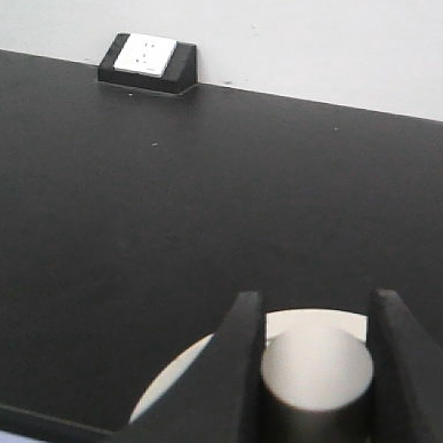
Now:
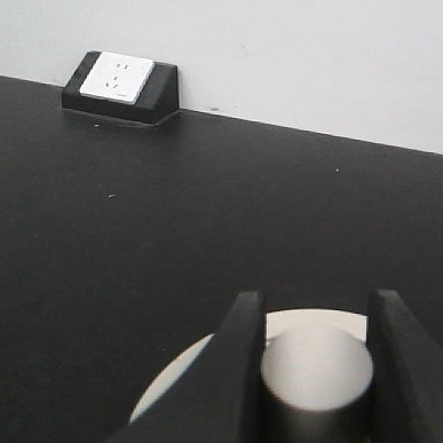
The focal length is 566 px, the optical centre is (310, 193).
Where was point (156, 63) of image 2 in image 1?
[178, 43]
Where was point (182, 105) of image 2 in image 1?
[200, 80]
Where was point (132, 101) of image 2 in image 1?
[159, 74]
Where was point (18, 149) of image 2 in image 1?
[71, 111]
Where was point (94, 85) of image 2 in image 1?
[126, 61]
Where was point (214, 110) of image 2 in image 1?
[228, 83]
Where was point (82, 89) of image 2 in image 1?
[116, 65]
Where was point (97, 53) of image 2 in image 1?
[127, 34]
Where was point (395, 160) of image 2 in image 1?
[384, 122]
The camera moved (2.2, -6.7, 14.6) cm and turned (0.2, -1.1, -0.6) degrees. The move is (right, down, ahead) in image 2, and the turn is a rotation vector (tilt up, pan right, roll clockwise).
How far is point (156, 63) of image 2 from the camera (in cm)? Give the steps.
Same point in image 1: (178, 43)
Lens distortion: small
Corrected for the turn = (178, 43) rotated by (-0.2, 1.1, 0.6) degrees = (191, 44)
Disparity in x = 191 − 156 = 35 px
Pixels from centre = 191 − 310 = -119 px
Depth = (focal length × move right − pixels from centre × move ahead) / disparity = (566 × 2.2 − (-119) × 14.6) / 35 = (1245.2 − (-1737.4)) / 35 = 2982.6 / 35 = 85.2 cm
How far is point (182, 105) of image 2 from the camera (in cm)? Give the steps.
Same point in image 1: (200, 80)
Lens distortion: small
Corrected for the turn = (200, 80) rotated by (-0.2, 1.1, 0.6) degrees = (212, 81)
Disparity in x = 212 − 182 = 30 px
Pixels from centre = 212 − 310 = -98 px
Depth = (focal length × move right − pixels from centre × move ahead) / disparity = (566 × 2.2 − (-98) × 14.6) / 30 = (1245.2 − (-1430.8)) / 30 = 2676 / 30 = 89.2 cm
